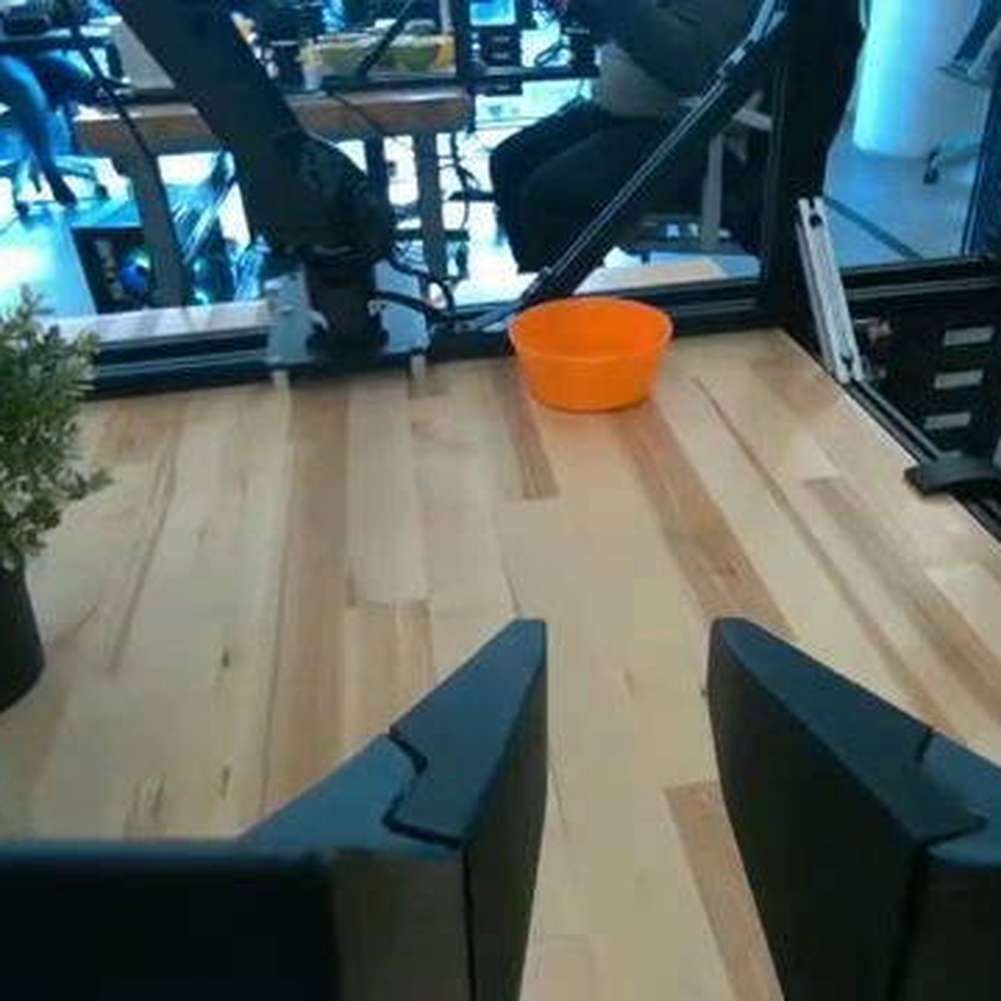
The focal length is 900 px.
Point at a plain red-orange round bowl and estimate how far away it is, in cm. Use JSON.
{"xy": [604, 365], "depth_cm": 62.7}
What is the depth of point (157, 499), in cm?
57.5
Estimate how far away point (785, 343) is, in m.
0.744
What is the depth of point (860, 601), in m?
0.467
